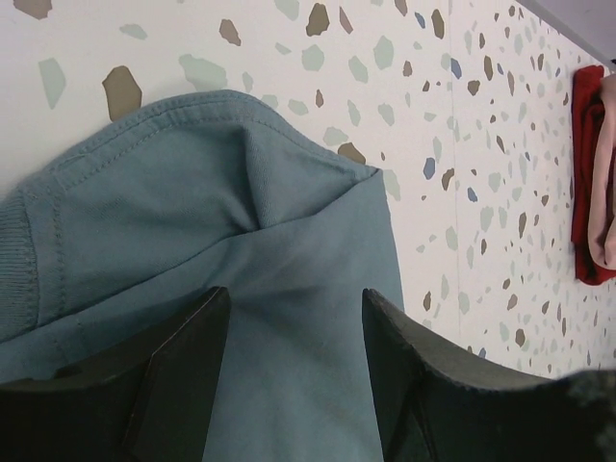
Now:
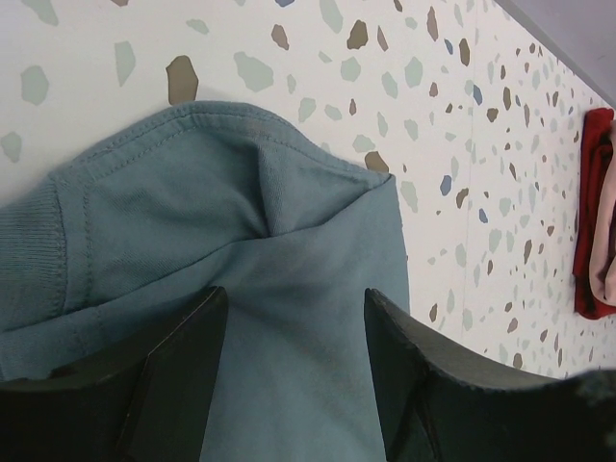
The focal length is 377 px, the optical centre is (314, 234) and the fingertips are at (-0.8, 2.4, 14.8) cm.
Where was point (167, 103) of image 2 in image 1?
[109, 120]
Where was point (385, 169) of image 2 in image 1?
[362, 160]
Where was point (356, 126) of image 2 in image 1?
[325, 118]
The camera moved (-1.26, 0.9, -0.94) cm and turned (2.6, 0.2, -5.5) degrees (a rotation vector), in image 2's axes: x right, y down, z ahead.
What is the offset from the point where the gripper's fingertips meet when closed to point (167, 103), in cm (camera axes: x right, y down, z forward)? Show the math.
Same point in image 1: (109, 120)
Lens distortion: small
Without the rotation = (109, 120) rotated by (-2.6, -0.2, 5.5) degrees = (121, 119)
Parallax in x = 121 - 167 = -46 px
Pixels from centre = 121 - 314 = -193 px
Depth = (focal length × move right - pixels from centre × move ahead) / parallax = (377 × (-1.26) - (-193) × (-0.94)) / (-46) = (-475.02 - 181.42) / (-46) = -656.44 / (-46) = 14.3 cm
Right of the camera = (x - centre x) × depth / focal length = (167 - 314) × 14.3 / 377 = -5.6 cm
Down from the camera = (y - centre y) × depth / focal length = (103 - 234) × 14.3 / 377 = -5.0 cm
Offset = (right, down, depth) - fingertips = (-5.6, -5.0, 14.3) - (-0.8, 2.4, 14.8) = (-4.8, -7.4, -0.5) cm
Between the fingers? no
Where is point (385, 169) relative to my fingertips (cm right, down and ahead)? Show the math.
Same point in image 1: (362, 160)
Lens distortion: small
Without the rotation = (362, 160) rotated by (-2.6, -0.2, 5.5) degrees = (366, 182)
Parallax in x = 366 - 385 = -19 px
Pixels from centre = 366 - 314 = 52 px
Depth = (focal length × move right - pixels from centre × move ahead) / parallax = (377 × (-1.26) - 52 × (-0.94)) / (-19) = (-475.02 - (-48.88)) / (-19) = -426.14 / (-19) = 22.4 cm
Right of the camera = (x - centre x) × depth / focal length = (385 - 314) × 22.4 / 377 = 4.2 cm
Down from the camera = (y - centre y) × depth / focal length = (169 - 234) × 22.4 / 377 = -3.9 cm
Offset = (right, down, depth) - fingertips = (4.2, -3.9, 22.4) - (-0.8, 2.4, 14.8) = (5.0, -6.3, 7.6) cm
Between the fingers? no
